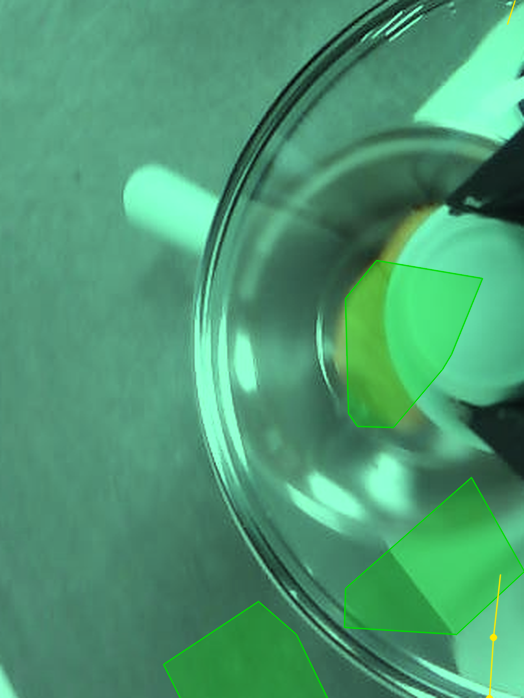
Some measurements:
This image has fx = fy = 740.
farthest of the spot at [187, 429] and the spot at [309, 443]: the spot at [187, 429]
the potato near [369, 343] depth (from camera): 19.3 centimeters
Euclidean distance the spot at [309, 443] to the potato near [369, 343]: 3.1 centimeters
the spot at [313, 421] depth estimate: 18.6 centimeters
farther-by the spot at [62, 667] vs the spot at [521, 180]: 43.1 centimeters
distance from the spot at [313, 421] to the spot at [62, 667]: 41.8 centimeters
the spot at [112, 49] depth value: 52.5 centimeters
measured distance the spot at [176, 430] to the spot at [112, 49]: 27.5 centimeters
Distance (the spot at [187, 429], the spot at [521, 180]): 40.4 centimeters
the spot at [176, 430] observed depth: 48.6 centimeters
